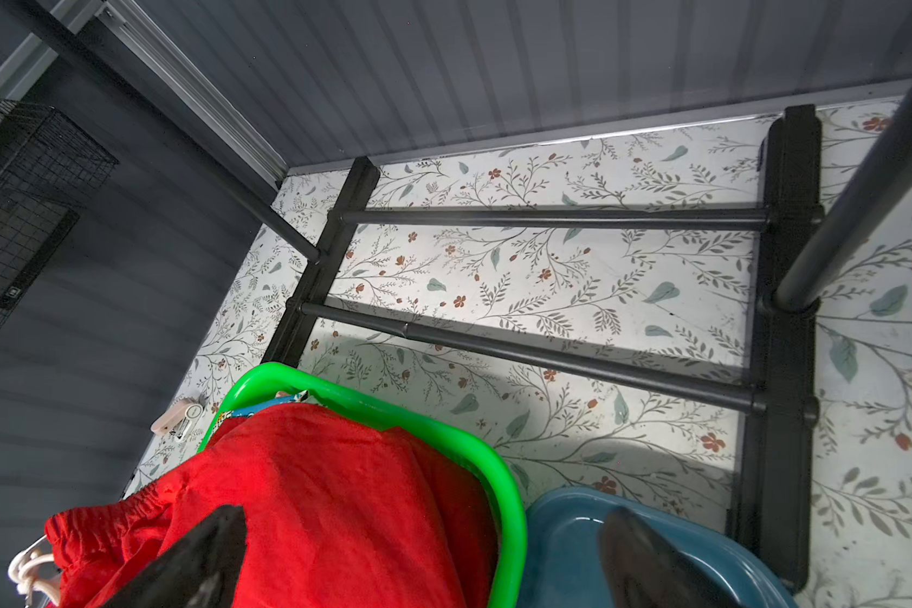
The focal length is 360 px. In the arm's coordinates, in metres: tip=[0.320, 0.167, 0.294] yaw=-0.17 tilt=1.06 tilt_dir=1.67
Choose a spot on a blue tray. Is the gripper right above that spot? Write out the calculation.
Blue tray: at (564, 551)
Going straight down, the gripper lands at: (568, 546)
Gap right in the picture ≈ -0.004 m
Gap up in the picture ≈ -0.004 m
Picture right, in the arm's axes = (cos(yaw), sin(yaw)) = (cos(-0.17), sin(-0.17)) = (0.986, -0.169)
Picture up, in the arm's axes = (-sin(yaw), cos(yaw)) = (0.169, 0.986)
Move = gap right × picture right + gap up × picture up = -0.004 × (0.986, -0.169) + (-0.004) × (0.169, 0.986) = (-0.005, -0.003) m
Target = tip + move = (0.320, 0.167) + (-0.005, -0.003) = (0.315, 0.164) m
Length of the move = √((-0.005)² + (-0.003)²) = 0.006 m
Lined up (within 0.02 m)? 0.006 < 0.02, so yes
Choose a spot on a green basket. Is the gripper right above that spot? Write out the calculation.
Green basket: at (508, 534)
Going straight down, the gripper lands at: (568, 546)
Gap right in the picture ≈ -0.028 m
Gap up in the picture ≈ 0.005 m
Picture right, in the arm's axes = (cos(yaw), sin(yaw)) = (cos(-0.17), sin(-0.17)) = (0.986, -0.169)
Picture up, in the arm's axes = (-sin(yaw), cos(yaw)) = (0.169, 0.986)
Move = gap right × picture right + gap up × picture up = -0.028 × (0.986, -0.169) + 0.005 × (0.169, 0.986) = (-0.027, 0.010) m
Target = tip + move = (0.320, 0.167) + (-0.027, 0.010) = (0.293, 0.177) m
Length of the move = √((-0.027)² + 0.010²) = 0.029 m
Lined up (within 0.02 m)? 0.029 ≥ 0.02, so no
